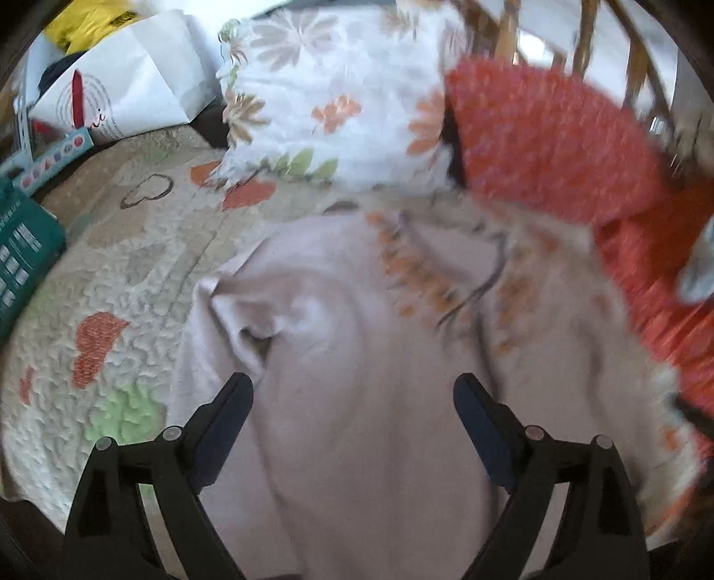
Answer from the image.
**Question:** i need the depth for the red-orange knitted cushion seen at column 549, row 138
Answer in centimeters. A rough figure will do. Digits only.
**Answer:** 40

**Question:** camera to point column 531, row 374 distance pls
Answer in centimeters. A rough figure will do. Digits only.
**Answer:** 25

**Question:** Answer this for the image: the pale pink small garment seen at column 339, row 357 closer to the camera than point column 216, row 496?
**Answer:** no

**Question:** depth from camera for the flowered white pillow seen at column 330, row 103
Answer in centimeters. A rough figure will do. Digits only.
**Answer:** 35

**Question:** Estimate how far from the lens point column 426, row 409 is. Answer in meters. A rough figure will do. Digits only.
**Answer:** 0.22

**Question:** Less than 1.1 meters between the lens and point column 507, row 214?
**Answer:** yes

